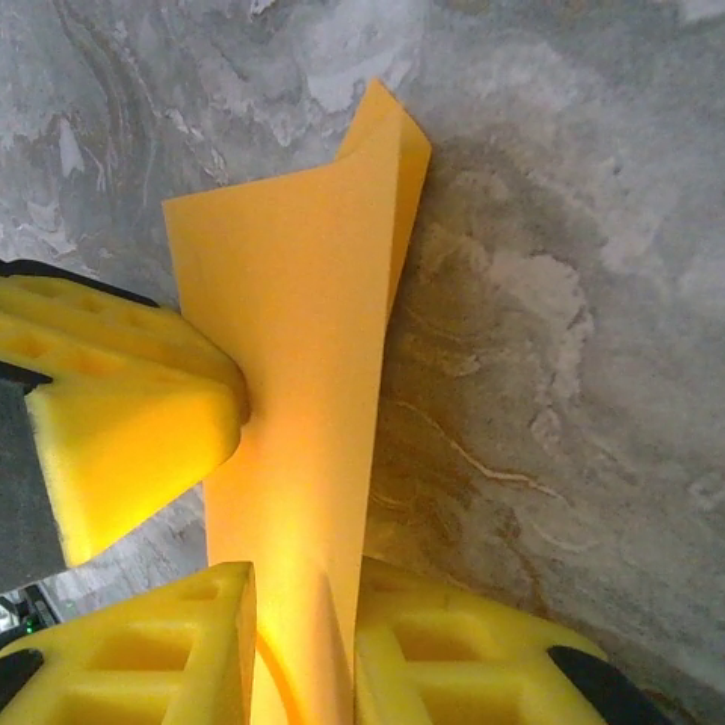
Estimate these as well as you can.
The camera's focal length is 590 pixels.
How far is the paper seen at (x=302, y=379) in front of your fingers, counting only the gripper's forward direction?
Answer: about 2.1 cm
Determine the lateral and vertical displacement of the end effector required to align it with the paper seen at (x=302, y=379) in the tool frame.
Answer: 0.1 cm to the right; 2.6 cm up
